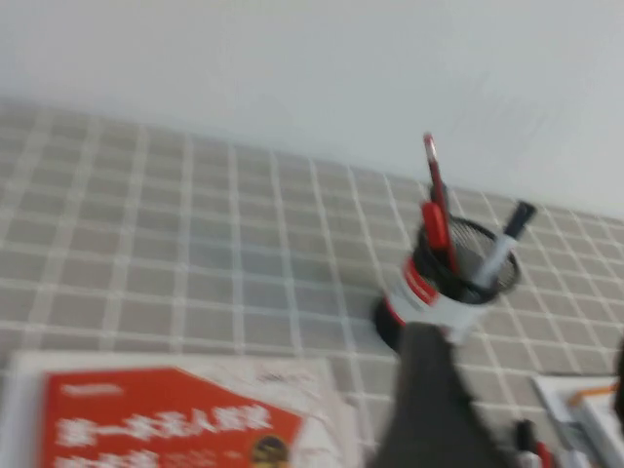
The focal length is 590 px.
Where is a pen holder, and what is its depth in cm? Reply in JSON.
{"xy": [439, 296], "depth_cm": 45.6}
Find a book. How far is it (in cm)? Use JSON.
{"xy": [94, 411], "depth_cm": 34.5}
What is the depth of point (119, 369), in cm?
37.9
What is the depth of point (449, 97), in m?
0.687
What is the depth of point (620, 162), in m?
0.786
